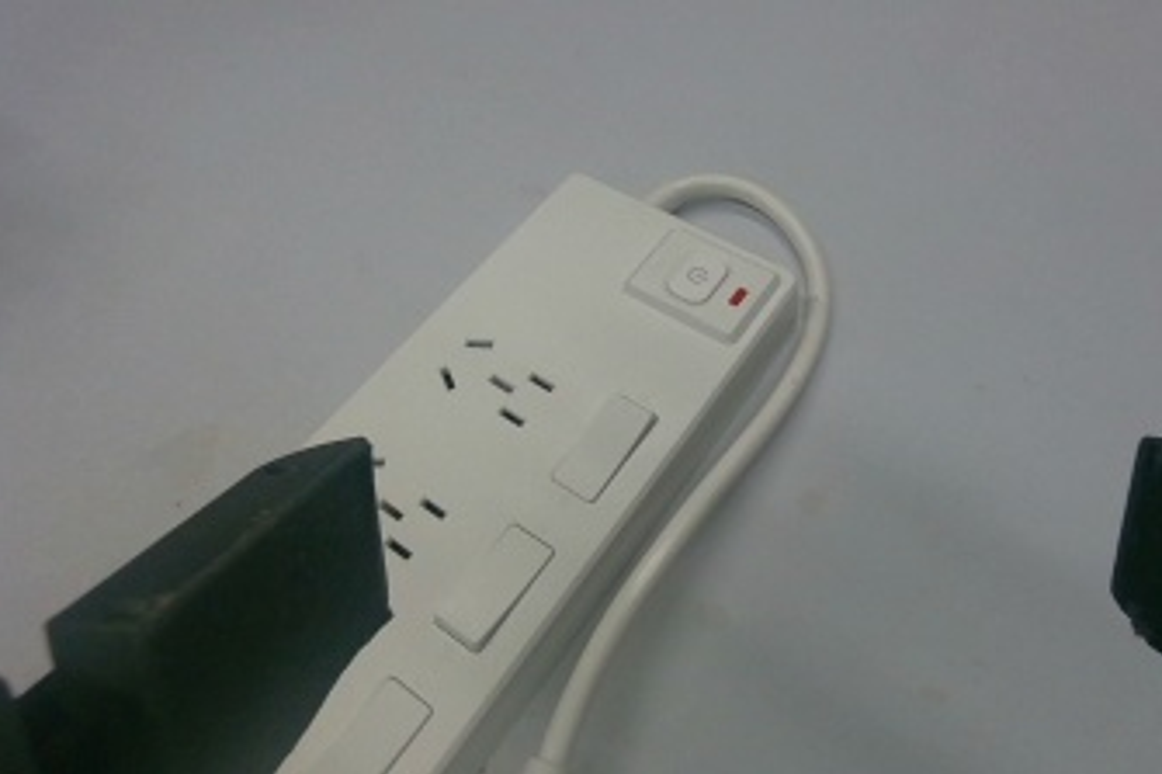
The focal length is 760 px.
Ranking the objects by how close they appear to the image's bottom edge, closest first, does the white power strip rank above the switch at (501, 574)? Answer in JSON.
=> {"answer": "no"}
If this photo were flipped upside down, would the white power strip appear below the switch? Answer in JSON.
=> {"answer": "yes"}
